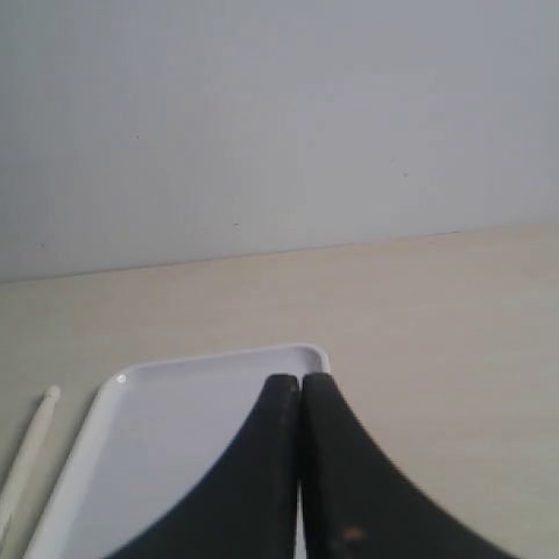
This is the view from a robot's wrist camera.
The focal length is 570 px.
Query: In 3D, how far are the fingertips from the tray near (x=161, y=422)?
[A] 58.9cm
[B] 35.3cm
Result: B
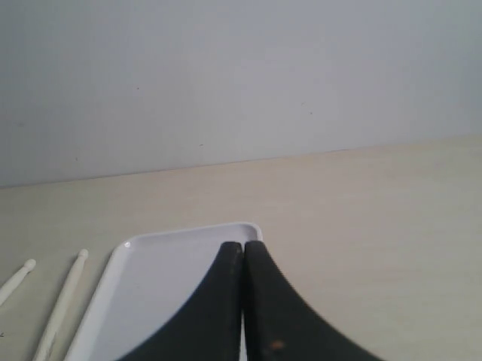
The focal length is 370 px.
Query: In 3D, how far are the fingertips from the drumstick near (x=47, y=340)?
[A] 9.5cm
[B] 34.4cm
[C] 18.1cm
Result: B
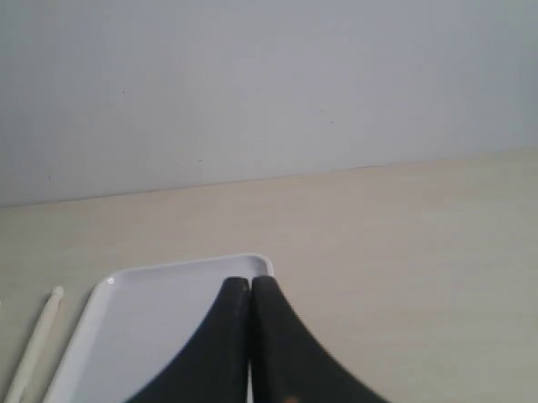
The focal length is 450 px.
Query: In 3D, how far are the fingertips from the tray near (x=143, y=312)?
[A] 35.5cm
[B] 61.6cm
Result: A
